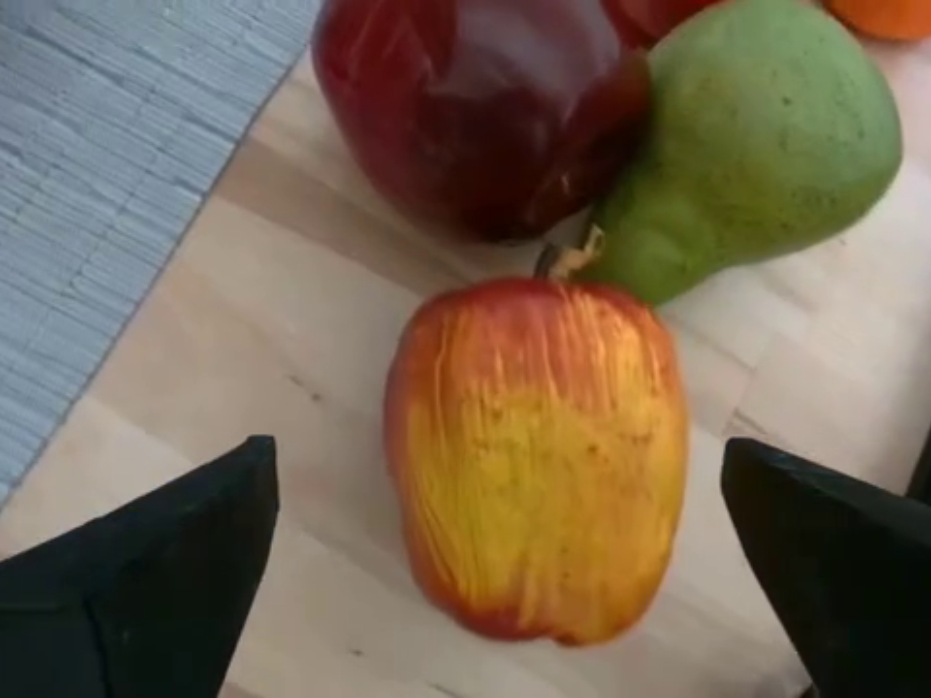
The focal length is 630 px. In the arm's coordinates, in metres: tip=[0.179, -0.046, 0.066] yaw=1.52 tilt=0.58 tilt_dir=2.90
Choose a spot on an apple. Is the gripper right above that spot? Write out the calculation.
Apple: pixel (538, 456)
Spot straight below the gripper: (491, 465)
Gap right in the image ≈ 0.010 m
Gap up in the image ≈ 0.002 m
Image right, in the arm's axes = (cos(yaw), sin(yaw)) = (cos(1.52), sin(1.52)) = (0.051, 0.999)
Image up, in the arm's axes = (-sin(yaw), cos(yaw)) = (-0.999, 0.051)
Move = gap right × image right + gap up × image up = 0.010 × (0.051, 0.999) + 0.002 × (-0.999, 0.051) = (-0.001, 0.010) m
New position = tip + move = (0.179, -0.046) + (-0.001, 0.010) = (0.178, -0.036) m
Distance to move = √((-0.001)² + 0.010²) = 0.010 m
Lined up (within 0.02 m)? 0.010 < 0.02, so yes
